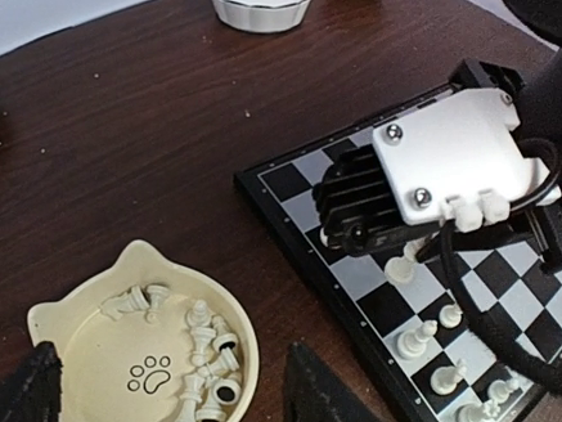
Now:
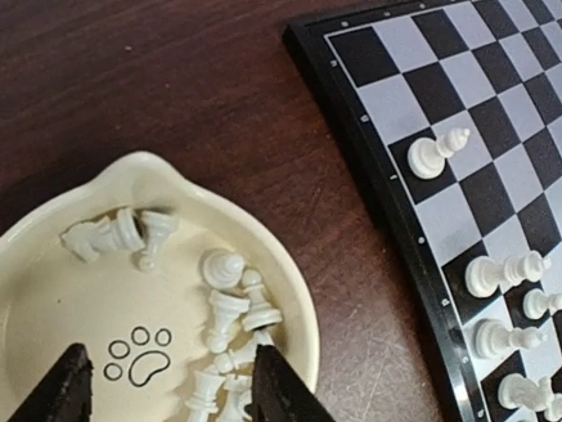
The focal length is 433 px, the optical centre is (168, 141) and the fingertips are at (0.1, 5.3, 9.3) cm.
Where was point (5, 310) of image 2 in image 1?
[64, 352]
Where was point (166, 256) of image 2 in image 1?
[164, 313]
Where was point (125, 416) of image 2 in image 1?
[142, 414]
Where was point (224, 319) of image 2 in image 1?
[201, 342]
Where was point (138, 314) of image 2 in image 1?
[148, 348]
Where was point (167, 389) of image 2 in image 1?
[169, 393]
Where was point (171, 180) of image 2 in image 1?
[161, 260]
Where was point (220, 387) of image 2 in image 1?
[203, 385]
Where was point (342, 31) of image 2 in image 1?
[270, 170]
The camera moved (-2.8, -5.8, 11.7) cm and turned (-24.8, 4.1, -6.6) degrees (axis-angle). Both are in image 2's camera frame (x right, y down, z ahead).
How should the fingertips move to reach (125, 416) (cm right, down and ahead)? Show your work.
Same point in image 1: (142, 414)
Lens distortion: large, but it has little effect on this depth
With the camera's turn undone = (142, 414) rotated by (24.8, -4.1, 6.6) degrees = (99, 193)
Shift in y = 193 - 416 = -223 px
Pixels from centre = 193 - 141 = 52 px
Depth = (focal length * move down - pixels from centre * move ahead) / shift = (433 * (-5.8) - 52 * 11.7) / (-223) = (-2511.4 - 608.4) / (-223) = -3119.8 / (-223) = 14.0 cm
Right of the camera ~ -1.6 cm
Down from the camera ~ 10.3 cm
From the fingertips = (right, down, depth) - fingertips = (-1.6, 10.3, 14.0) - (0.1, 5.3, 9.3) = (-1.7, 5.0, 4.7) cm
Would the fingertips close on that exact spot? no
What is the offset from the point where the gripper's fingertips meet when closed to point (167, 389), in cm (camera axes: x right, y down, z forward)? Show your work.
Same point in image 1: (169, 393)
Lens distortion: large, but it has little effect on this depth
With the camera's turn undone = (169, 393) rotated by (24.8, -4.1, 6.6) degrees = (124, 180)
Shift in y = 180 - 389 = -209 px
Pixels from centre = 180 - 141 = 39 px
Depth = (focal length * move down - pixels from centre * move ahead) / shift = (433 * (-5.8) - 39 * 11.7) / (-209) = (-2511.4 - 456.3) / (-209) = -2967.7 / (-209) = 14.2 cm
Right of the camera ~ 0.0 cm
Down from the camera ~ 9.1 cm
From the fingertips = (right, down, depth) - fingertips = (0.0, 9.1, 14.2) - (0.1, 5.3, 9.3) = (-0.1, 3.8, 4.9) cm
Would the fingertips close on that exact spot? no
